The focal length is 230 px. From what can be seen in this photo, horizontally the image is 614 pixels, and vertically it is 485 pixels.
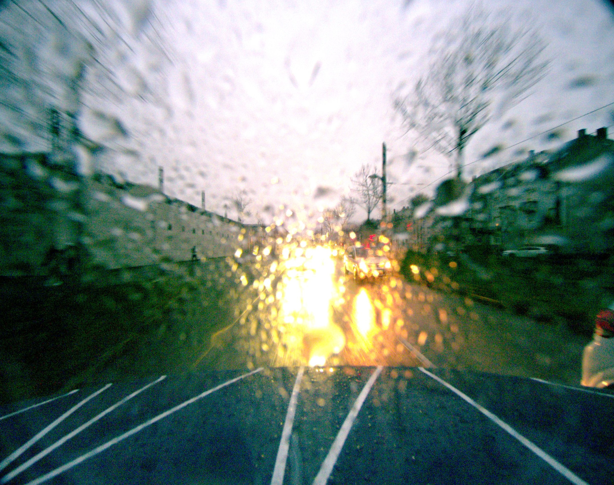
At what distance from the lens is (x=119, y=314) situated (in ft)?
17.2

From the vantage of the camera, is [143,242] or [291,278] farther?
[143,242]

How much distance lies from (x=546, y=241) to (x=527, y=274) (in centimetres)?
3603

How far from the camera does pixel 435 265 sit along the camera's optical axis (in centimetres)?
1781

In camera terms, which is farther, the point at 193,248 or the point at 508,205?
the point at 508,205

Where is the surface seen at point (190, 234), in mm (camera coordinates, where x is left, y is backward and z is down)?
(12758, -25059, -827)

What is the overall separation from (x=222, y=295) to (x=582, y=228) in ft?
161

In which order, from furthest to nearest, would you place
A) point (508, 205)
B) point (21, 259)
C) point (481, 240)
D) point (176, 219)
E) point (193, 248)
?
point (481, 240) → point (508, 205) → point (193, 248) → point (176, 219) → point (21, 259)

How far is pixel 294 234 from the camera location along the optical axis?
45.5ft

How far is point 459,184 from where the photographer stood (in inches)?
337

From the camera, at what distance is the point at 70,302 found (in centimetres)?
634

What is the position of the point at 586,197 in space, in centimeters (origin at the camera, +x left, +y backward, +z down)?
(-3922, -3356, -622)

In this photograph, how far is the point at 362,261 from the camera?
36.8 ft

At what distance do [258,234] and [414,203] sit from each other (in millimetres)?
37645

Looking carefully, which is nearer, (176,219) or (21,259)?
(21,259)

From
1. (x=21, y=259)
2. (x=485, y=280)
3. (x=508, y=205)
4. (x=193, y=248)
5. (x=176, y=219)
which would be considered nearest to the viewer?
(x=485, y=280)

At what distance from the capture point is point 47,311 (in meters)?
5.40

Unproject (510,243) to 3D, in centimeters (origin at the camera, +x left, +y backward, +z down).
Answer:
(-3703, -4291, 30)

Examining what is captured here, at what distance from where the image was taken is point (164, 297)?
703 centimetres

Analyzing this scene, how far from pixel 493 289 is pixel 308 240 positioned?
8864 millimetres

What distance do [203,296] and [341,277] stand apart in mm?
7219

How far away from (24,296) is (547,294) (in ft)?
42.7

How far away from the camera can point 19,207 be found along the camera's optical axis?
1131 centimetres
